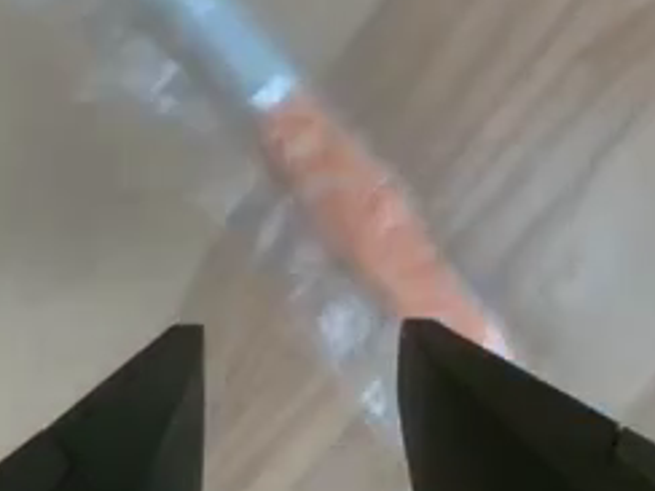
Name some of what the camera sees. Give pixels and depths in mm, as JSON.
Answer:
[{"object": "wrapped toothbrush", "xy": [253, 143], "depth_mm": 113}]

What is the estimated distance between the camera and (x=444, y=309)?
13.8 cm

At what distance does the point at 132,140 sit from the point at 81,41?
1.4 centimetres

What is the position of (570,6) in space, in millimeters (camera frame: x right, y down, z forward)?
(33, -33, 121)

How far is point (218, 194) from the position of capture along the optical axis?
0.114m

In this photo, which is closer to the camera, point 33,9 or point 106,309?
point 33,9

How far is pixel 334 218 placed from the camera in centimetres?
12.3

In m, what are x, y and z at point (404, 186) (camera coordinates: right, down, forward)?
(0.010, -0.008, 0.125)

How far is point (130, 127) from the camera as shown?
0.346 feet

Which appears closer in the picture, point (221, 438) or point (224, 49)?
point (224, 49)

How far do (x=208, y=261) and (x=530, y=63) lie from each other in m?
0.052

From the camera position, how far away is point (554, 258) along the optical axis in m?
0.141

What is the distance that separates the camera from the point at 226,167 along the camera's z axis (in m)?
0.113

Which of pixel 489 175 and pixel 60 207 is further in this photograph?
pixel 489 175

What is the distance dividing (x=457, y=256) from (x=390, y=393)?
0.025 m

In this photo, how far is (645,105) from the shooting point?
0.134 m

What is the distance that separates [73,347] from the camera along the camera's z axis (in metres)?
0.117

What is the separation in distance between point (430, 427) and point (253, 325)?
3.8 centimetres
